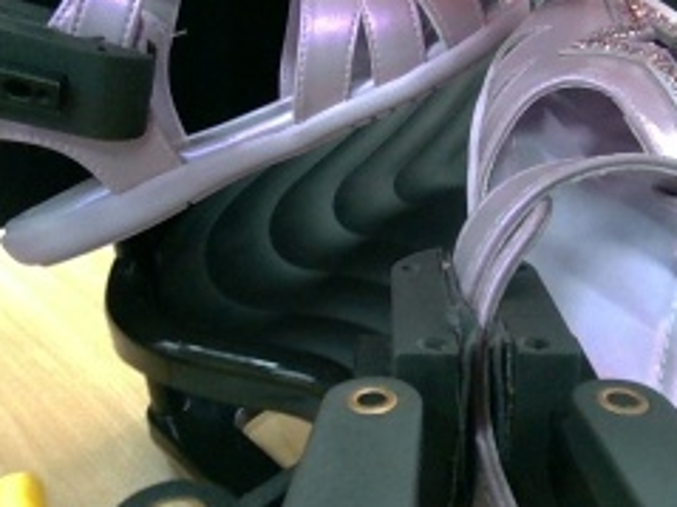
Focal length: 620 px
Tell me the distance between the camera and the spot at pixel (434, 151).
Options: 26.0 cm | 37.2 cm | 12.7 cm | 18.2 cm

26.0 cm

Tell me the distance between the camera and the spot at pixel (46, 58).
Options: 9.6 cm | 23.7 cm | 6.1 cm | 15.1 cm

15.1 cm

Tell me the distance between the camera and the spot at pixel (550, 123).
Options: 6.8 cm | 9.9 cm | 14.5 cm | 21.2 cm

14.5 cm

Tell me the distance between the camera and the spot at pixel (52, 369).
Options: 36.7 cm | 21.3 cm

36.7 cm

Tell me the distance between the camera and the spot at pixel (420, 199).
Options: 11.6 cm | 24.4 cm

24.4 cm

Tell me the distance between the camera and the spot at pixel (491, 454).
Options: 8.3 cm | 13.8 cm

8.3 cm

